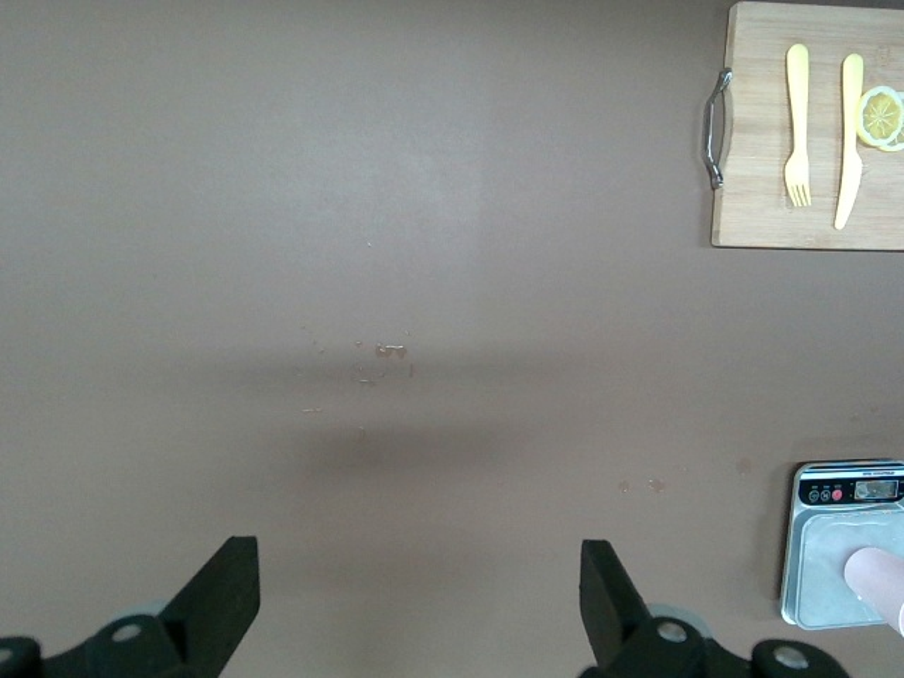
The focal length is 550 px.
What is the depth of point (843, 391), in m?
0.63
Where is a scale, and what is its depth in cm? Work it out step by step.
Location: (845, 502)
Endpoints: (842, 462), (842, 626)
Apparent size = 626 − 462 = 164 px
Real size ≈ 19.6 cm
Distance = focal length × real size ÷ apparent size = 550 × 19.6 ÷ 164 = 65.7 cm
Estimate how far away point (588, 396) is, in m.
0.60
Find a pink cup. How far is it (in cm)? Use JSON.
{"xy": [873, 572], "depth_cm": 59.2}
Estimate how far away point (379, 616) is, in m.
0.61
